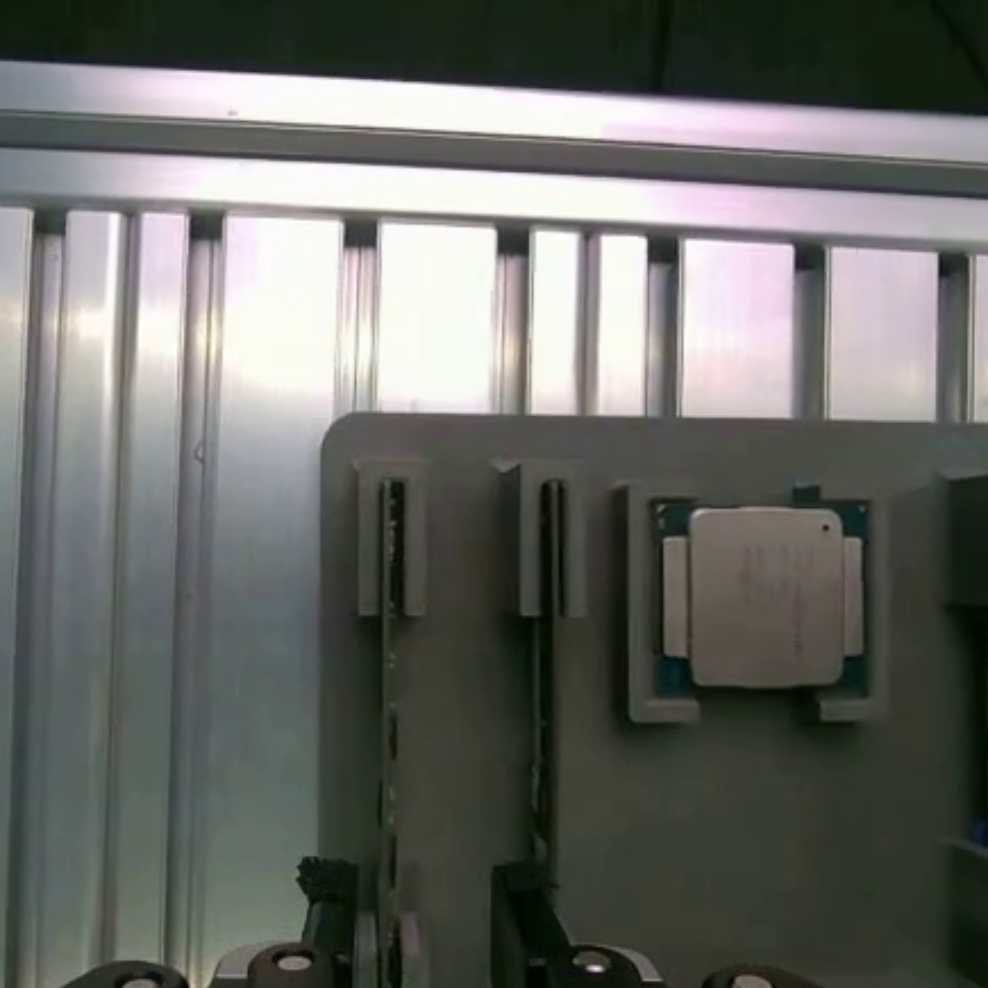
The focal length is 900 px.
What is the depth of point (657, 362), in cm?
23.5
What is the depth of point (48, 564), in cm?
22.6
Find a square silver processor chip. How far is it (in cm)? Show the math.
Position in the image: (764, 566)
Edge pixels: (765, 507), (765, 687)
Size in pixels = 687 - 507 = 180 px
Physical size ≈ 4.3 cm
Distance from the camera = focal length * physical size / size in pixels = 900 * 4.3 / 180 = 21.5 cm
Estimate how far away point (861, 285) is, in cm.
23.7
